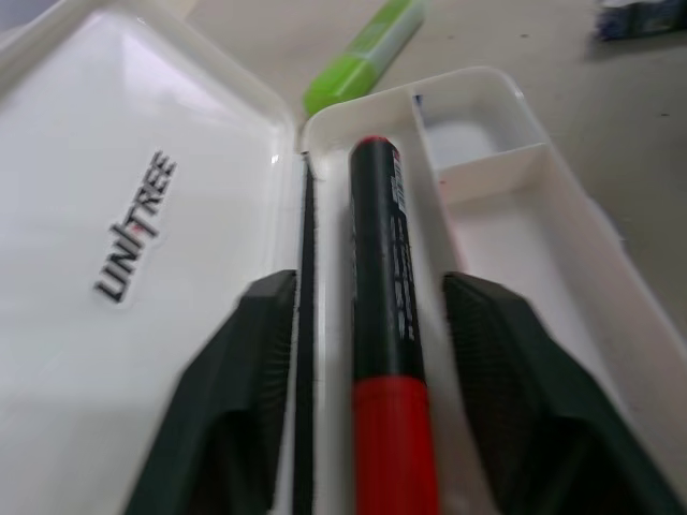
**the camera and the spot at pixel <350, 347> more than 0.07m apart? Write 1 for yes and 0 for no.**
1

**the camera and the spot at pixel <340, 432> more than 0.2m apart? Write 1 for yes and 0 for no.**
0

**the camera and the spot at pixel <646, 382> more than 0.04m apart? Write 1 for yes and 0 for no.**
1

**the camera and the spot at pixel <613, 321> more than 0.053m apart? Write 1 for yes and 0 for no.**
1

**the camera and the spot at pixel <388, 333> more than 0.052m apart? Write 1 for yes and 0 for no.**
1

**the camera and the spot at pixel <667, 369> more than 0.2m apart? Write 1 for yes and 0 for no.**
0

